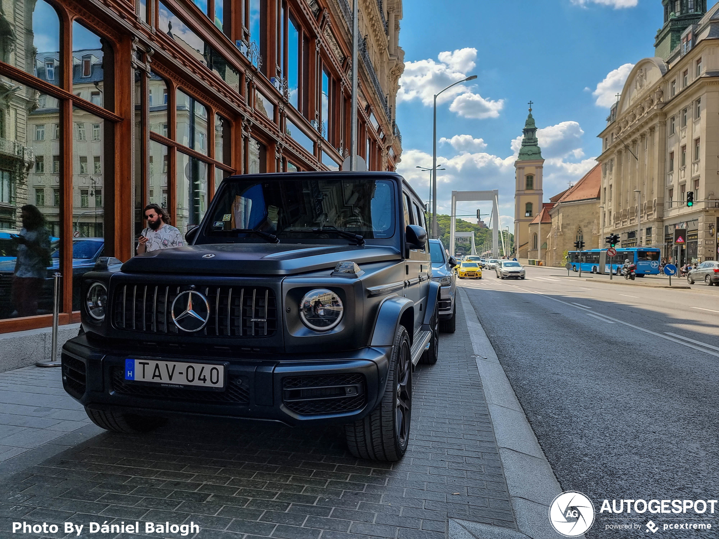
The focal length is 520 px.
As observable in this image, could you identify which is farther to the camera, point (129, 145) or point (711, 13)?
point (711, 13)

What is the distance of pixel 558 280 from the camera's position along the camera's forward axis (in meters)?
35.7

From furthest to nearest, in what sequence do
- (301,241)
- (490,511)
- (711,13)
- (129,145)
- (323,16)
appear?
(711,13), (323,16), (129,145), (301,241), (490,511)

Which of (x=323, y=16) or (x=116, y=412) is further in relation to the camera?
(x=323, y=16)

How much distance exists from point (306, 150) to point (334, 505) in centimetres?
1524

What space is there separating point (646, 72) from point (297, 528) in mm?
68252

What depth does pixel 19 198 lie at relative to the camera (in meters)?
6.09

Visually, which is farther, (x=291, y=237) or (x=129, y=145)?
(x=129, y=145)

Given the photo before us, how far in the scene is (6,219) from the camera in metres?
5.89

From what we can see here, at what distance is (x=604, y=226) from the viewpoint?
7250 centimetres

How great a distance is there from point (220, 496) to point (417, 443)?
1.42 m

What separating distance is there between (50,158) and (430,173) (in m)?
44.9

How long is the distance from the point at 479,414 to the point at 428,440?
78 cm

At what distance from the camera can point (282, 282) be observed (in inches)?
108

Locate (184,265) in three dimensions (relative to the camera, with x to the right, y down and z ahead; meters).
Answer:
(-0.97, -0.02, 2.90)

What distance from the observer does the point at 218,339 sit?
110 inches

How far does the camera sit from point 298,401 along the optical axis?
2.66 m

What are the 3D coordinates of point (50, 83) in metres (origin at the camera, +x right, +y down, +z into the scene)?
(-3.80, -2.29, 6.41)

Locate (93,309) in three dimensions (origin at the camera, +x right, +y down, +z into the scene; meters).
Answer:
(-1.58, 0.24, 3.10)

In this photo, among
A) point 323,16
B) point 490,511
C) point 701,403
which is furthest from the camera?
point 323,16

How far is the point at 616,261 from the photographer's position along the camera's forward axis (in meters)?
48.9

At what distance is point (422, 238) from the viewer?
4.01 meters

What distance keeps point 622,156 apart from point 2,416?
74330 millimetres
